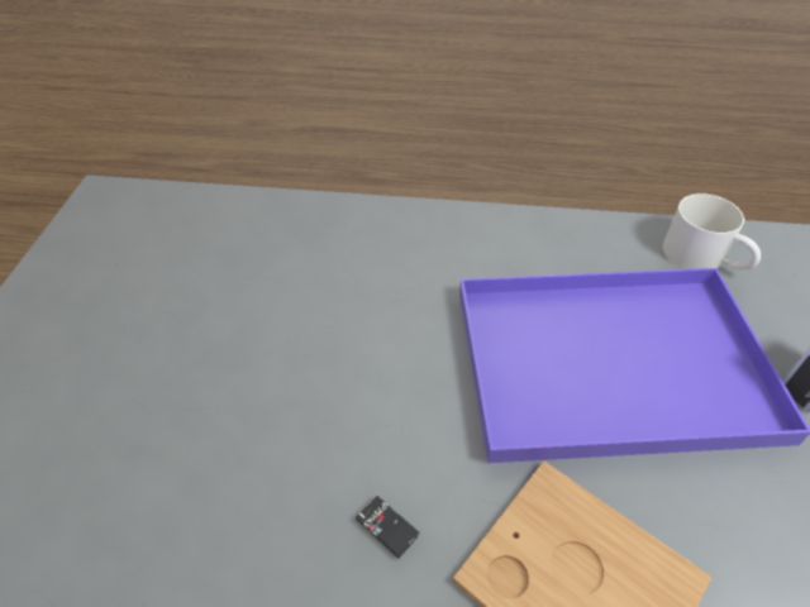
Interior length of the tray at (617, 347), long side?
about 0.340 m

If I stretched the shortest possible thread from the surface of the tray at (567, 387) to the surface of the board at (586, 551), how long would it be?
about 0.006 m

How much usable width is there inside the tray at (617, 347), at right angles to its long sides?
about 0.245 m

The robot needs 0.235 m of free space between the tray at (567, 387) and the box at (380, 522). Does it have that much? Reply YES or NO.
NO

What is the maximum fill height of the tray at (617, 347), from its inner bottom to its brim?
about 0.025 m

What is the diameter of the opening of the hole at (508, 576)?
about 0.039 m

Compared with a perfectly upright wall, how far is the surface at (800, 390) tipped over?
about 0 degrees

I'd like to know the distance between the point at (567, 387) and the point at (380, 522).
about 0.273 m

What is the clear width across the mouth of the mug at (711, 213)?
about 0.081 m

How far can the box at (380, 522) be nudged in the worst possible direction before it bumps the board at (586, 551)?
about 0.051 m

